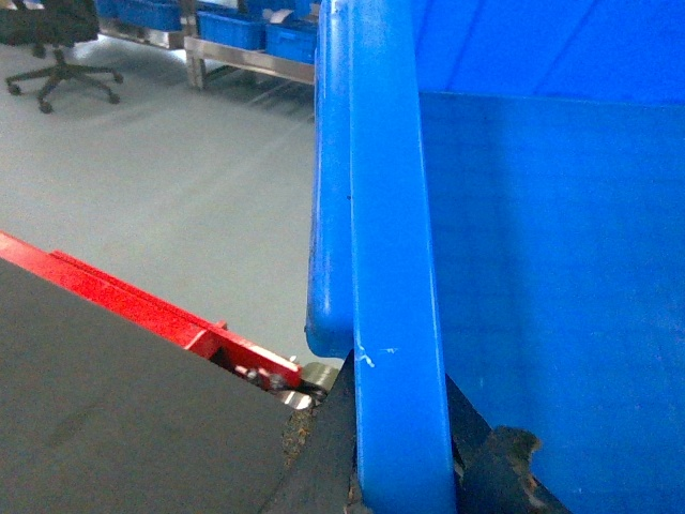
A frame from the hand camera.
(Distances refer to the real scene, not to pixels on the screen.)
Please determine how far apart the spot at (526, 65) and the spot at (188, 478) are. A rough figure will do. Tell me briefly.
Answer: 39 cm or so.
Guess how far the spot at (439, 133) is from the lens. A rough figure will do. Tell me briefly.
Answer: Somewhere near 29 cm.
Relative to the spot at (353, 46), how far back does the spot at (195, 319) sit? A rough figure will do. Tell me briefly.
Answer: Around 36 cm, I think.
The spot at (59, 326) further away than the spot at (188, 478)?
Answer: yep
Which one is deeper in the image, the spot at (399, 84) or the spot at (526, 65)? Tell me briefly.
Answer: The spot at (526, 65) is further.
The spot at (59, 326) to the spot at (439, 133), how far? A rough figure will do. Tell me briefly.
Answer: Straight line: 40 cm.
Between the spot at (353, 46) and the spot at (195, 319), how far is it? A rough figure will do. Tell me briefly.
Answer: Approximately 41 cm.
